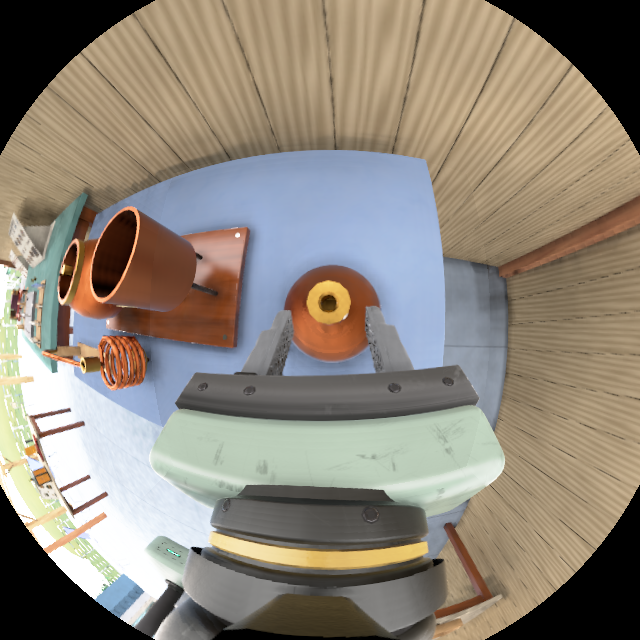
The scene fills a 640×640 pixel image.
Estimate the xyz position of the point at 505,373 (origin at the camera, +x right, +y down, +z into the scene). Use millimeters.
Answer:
(1094, 316, 921)

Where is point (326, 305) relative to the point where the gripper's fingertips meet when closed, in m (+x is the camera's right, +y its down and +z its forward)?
(-0.001, -0.013, 0.029)

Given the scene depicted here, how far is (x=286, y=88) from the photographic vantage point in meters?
0.236

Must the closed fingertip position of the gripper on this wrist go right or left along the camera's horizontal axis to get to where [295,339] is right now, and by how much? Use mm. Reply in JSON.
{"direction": "left", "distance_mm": 34}

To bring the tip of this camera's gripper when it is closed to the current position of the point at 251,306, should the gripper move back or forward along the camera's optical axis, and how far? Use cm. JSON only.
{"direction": "forward", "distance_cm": 14.9}

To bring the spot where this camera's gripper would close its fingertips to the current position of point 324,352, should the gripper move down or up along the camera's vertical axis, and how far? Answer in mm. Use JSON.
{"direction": "down", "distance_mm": 35}

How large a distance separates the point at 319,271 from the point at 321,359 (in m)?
0.099

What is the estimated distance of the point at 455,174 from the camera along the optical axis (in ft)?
1.363

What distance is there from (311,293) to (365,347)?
4.06 inches

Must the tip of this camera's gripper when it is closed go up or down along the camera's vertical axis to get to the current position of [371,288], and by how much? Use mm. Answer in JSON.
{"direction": "up", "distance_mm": 35}

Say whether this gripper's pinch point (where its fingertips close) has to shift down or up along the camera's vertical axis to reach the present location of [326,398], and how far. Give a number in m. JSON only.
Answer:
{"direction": "down", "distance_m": 0.025}

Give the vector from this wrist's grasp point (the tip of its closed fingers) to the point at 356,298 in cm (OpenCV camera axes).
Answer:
(3.0, -2.2, 5.2)

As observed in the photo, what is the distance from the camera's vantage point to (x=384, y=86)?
215 mm

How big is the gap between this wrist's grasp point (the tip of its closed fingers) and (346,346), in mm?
71

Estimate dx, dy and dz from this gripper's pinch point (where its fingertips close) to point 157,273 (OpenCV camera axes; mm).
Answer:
(-170, -47, 9)

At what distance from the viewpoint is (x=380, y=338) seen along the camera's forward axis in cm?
11.8

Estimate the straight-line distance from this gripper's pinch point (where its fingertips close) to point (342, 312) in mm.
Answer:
16

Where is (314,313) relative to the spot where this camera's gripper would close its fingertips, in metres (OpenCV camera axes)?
(-0.011, -0.005, 0.011)

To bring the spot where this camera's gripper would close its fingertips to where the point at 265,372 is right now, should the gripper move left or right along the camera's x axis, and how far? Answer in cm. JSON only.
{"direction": "left", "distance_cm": 3.3}

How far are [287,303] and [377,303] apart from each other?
101mm
